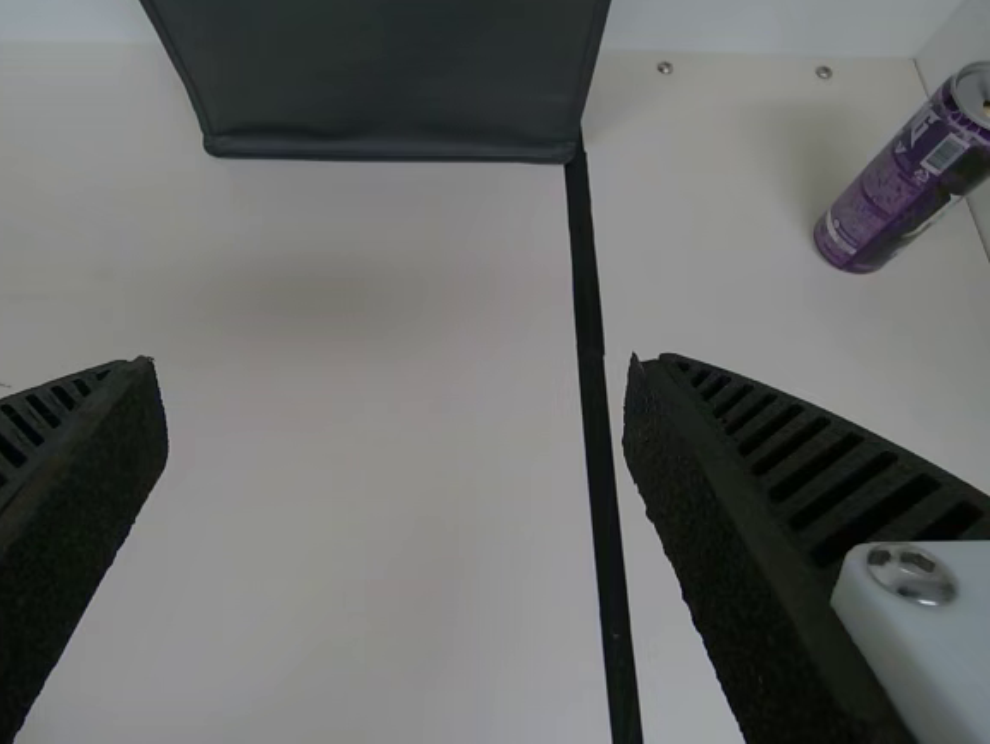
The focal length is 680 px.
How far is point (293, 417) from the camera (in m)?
0.451
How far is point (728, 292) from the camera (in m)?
0.495
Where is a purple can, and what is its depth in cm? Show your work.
Pixel: (905, 179)
Edges: (887, 142), (953, 202)
Apparent size = sqrt((953 - 887)^2 + (202 - 142)^2) = 89 px
Physical size ≈ 5.4 cm
Depth = focal length * physical size / apparent size = 680 * 5.4 / 89 = 41.3 cm
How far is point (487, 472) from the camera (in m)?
0.437
